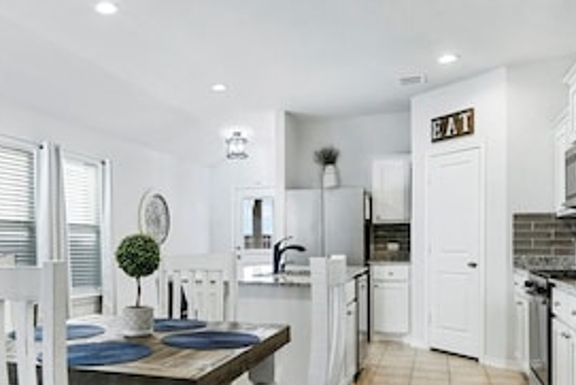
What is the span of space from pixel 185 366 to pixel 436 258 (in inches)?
190

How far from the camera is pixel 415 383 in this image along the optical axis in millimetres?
4612

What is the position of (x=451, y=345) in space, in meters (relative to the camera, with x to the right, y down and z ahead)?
(1.57, 1.55, 5.78)

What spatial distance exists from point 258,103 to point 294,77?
100cm

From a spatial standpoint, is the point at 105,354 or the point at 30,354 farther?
the point at 105,354

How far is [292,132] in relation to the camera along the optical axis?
23.6 feet

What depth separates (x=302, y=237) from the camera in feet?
22.5

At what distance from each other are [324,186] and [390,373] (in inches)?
114

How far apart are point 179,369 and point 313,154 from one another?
612 centimetres

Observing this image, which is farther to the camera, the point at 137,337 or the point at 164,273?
the point at 164,273

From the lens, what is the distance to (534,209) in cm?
536

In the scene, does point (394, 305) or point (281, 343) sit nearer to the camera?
point (281, 343)

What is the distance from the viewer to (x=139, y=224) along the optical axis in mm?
6965

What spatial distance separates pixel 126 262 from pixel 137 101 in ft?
12.6

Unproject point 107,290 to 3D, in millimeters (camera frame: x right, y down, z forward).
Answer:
(-2118, 1139, 6203)

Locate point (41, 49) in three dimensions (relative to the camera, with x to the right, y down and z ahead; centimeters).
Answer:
(-184, -104, 404)

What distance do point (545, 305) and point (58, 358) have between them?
3.25 m

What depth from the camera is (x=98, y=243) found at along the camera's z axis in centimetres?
620

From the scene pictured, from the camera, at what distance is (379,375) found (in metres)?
4.87

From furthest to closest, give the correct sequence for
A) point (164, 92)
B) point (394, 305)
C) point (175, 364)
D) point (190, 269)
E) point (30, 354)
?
point (394, 305), point (164, 92), point (190, 269), point (175, 364), point (30, 354)

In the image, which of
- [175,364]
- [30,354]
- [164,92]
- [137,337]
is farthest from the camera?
[164,92]

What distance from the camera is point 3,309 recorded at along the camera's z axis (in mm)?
1306

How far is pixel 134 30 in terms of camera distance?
13.0 feet
